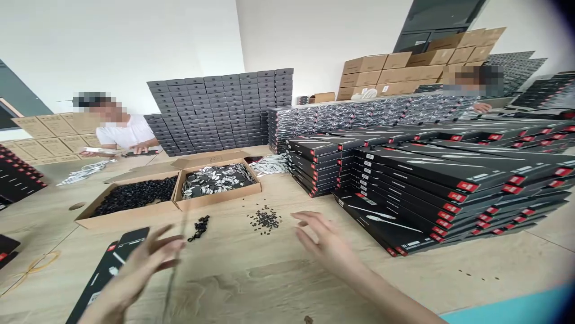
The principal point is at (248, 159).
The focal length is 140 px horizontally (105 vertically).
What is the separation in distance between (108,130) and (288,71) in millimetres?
1453

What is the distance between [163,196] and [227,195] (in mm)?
286

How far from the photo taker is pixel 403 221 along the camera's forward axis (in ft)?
1.149

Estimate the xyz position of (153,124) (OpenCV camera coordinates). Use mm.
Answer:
(-572, -281, 867)

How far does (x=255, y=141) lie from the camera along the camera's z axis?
1041mm

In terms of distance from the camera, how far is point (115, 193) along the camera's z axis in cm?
61.7

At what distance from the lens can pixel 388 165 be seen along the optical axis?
1.129ft

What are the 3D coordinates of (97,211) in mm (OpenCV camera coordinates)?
(-532, 244, 508)

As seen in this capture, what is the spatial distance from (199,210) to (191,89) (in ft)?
2.655

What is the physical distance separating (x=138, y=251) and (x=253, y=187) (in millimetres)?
382

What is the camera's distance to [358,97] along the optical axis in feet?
6.901

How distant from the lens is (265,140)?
3.412 feet

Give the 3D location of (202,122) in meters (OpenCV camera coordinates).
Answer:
(-0.289, -0.311, 0.905)

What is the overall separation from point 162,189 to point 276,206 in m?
0.504

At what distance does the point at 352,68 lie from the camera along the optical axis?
220.0 cm

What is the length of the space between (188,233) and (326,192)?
46.3 centimetres

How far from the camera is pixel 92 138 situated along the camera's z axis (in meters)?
2.468

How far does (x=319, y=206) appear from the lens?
1.535 feet
